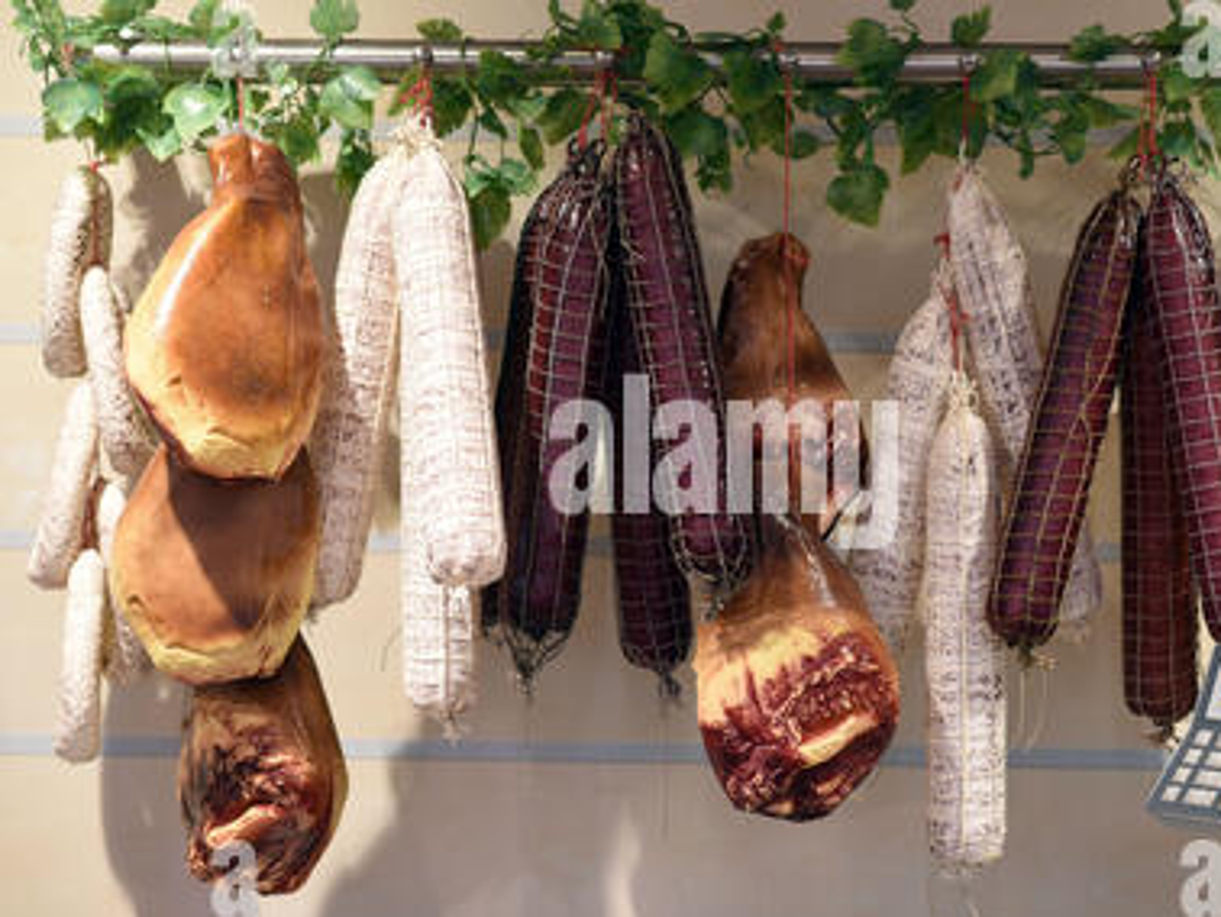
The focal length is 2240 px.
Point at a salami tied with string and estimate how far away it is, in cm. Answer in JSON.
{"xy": [676, 347], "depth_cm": 213.4}
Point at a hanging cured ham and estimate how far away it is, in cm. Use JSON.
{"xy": [234, 324], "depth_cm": 206.9}
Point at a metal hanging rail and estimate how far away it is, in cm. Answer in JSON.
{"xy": [802, 59], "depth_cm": 228.2}
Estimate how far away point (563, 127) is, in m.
2.295
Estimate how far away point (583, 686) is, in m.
2.559
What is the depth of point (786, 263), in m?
2.317
